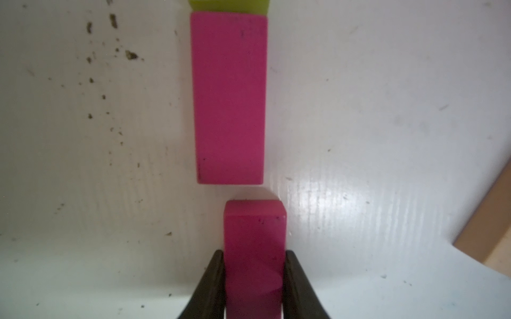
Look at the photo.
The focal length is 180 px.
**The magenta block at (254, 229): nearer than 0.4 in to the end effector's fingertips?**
no

